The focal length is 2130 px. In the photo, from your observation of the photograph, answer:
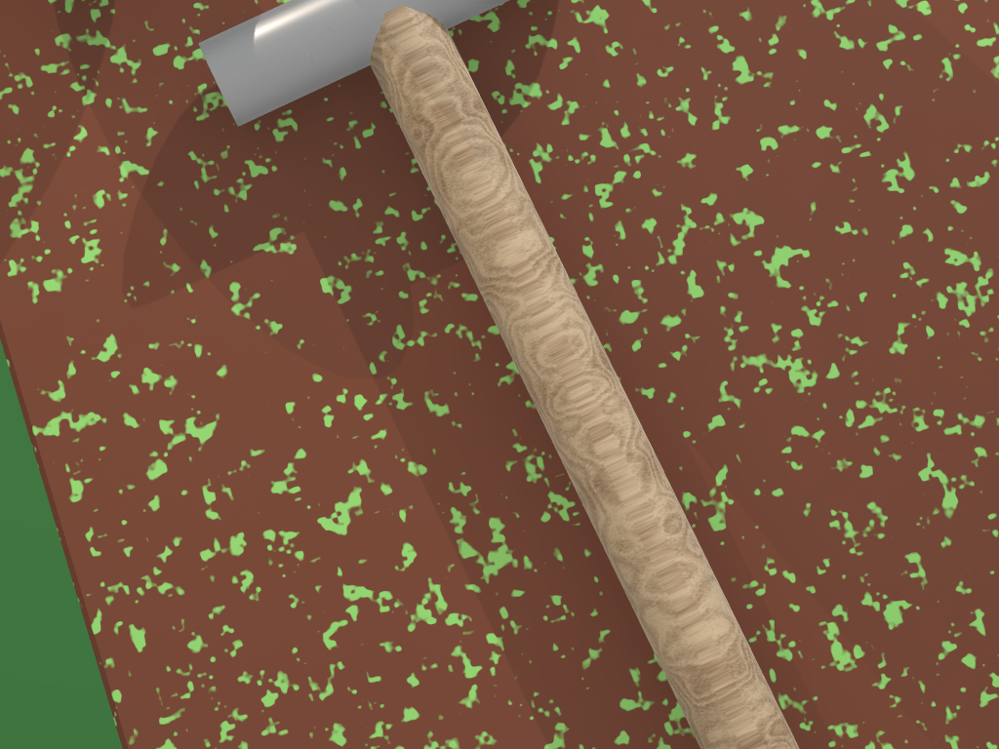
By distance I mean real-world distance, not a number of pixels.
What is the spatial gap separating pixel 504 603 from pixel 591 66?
161 millimetres

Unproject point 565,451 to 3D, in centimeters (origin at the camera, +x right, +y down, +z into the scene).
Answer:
(1.9, 2.2, 60.0)

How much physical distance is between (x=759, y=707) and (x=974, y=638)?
0.072 meters

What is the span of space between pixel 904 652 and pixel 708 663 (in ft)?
0.211

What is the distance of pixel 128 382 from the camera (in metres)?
0.623

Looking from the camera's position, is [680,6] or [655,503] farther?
[680,6]

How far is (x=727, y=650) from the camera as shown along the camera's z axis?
1.930 feet

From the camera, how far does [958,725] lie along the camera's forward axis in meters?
0.609

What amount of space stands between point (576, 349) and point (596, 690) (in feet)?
0.325

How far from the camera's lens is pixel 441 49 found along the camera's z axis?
611 millimetres

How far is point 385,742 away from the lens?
61.0cm

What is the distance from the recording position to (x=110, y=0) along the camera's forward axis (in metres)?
0.637

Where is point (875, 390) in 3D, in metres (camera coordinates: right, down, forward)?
(0.110, 0.005, 0.621)

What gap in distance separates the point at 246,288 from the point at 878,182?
0.189 metres

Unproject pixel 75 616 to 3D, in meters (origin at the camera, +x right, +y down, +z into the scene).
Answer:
(-0.303, 0.173, 1.522)

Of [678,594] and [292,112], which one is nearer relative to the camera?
[678,594]

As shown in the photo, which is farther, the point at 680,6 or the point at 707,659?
the point at 680,6

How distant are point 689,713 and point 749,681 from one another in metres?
0.019

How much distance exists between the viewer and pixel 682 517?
0.598 meters

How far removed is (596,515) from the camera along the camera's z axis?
598 millimetres

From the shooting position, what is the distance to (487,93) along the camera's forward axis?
2.076 feet
